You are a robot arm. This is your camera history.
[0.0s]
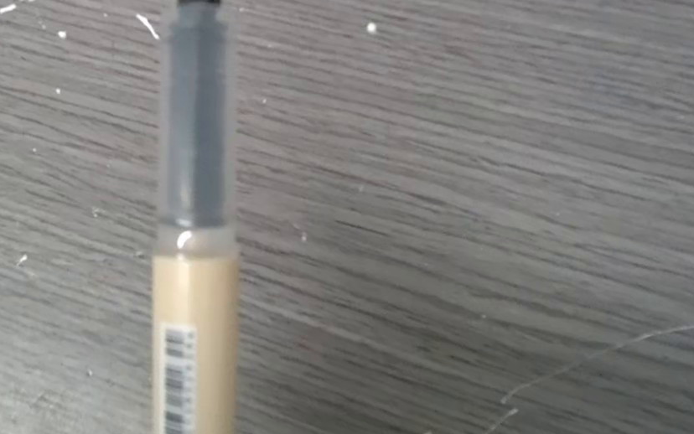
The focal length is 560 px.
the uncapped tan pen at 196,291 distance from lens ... 2.9 inches
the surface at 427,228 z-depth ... 6.0 inches
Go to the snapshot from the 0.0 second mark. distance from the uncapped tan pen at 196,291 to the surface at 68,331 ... 3.4 inches
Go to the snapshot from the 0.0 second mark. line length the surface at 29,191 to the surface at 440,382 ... 4.6 inches
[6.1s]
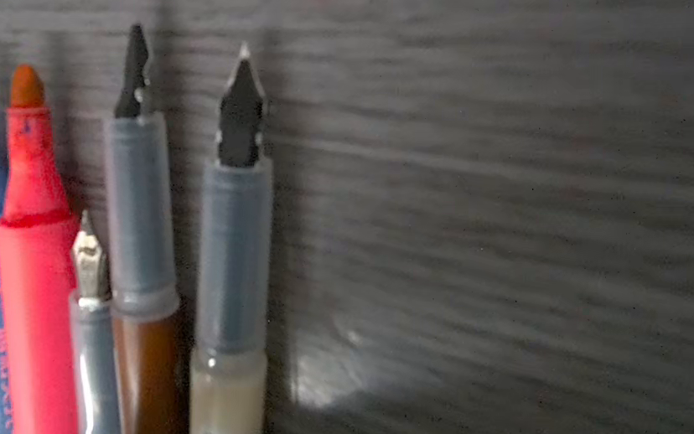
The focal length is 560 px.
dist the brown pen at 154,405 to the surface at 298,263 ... 1.3 inches
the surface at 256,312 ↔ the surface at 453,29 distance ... 1.8 inches
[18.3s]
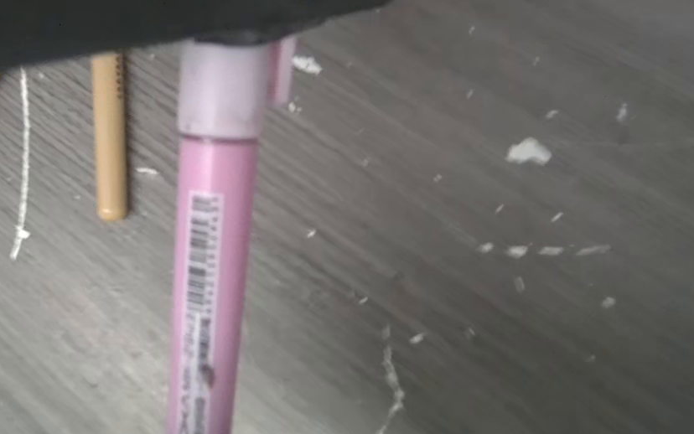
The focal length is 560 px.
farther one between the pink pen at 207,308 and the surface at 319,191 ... The surface at 319,191
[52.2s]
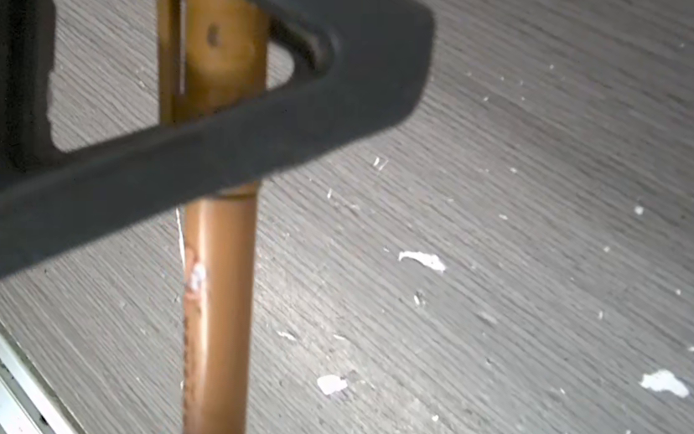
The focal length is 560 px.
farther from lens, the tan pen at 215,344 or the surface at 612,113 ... The surface at 612,113
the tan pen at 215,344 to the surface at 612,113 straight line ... 6.4 inches
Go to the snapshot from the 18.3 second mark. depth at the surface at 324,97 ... 7.6 inches
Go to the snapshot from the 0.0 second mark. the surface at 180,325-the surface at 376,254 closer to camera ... The surface at 180,325
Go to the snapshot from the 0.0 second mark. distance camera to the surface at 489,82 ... 6.2 inches
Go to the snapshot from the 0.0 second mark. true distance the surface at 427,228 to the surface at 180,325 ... 3.6 inches
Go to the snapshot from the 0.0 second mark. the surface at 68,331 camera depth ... 5.5 inches
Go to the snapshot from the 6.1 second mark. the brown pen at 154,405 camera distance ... 3.5 inches
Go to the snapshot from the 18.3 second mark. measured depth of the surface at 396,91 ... 7.6 inches
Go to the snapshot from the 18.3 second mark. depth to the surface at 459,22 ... 7.6 inches
